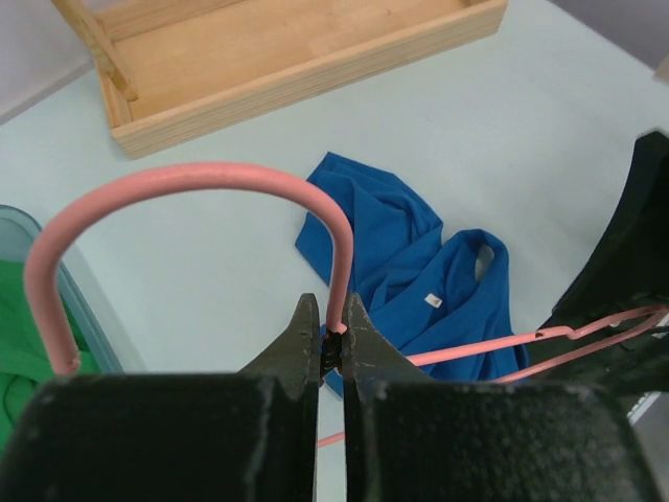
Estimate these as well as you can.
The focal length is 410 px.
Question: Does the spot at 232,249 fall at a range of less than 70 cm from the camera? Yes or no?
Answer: yes

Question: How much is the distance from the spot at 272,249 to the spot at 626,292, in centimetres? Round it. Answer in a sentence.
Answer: The vector from the spot at 272,249 to the spot at 626,292 has a length of 37 cm.

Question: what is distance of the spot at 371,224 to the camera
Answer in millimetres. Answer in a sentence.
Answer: The distance from the camera to the spot at 371,224 is 465 mm.

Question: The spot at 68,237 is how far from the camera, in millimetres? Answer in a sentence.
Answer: The distance from the camera to the spot at 68,237 is 74 mm.

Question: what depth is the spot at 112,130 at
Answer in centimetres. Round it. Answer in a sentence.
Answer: The spot at 112,130 has a depth from the camera of 52 cm.

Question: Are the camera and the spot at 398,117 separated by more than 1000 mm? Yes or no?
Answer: no

